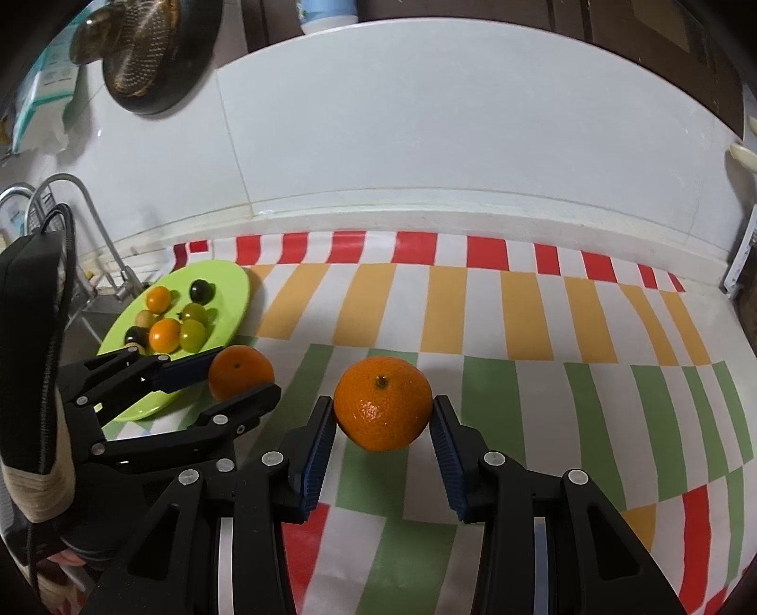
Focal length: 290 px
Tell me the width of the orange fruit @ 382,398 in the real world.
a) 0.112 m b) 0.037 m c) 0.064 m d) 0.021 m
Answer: b
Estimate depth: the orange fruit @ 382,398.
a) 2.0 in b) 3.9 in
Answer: b
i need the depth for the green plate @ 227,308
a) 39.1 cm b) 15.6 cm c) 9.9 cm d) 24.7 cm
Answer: d
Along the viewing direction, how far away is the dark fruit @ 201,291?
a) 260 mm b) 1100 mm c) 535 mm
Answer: a
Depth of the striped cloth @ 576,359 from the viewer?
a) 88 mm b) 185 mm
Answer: b
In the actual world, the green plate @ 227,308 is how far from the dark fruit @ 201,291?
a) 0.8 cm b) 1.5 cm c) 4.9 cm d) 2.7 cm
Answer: c
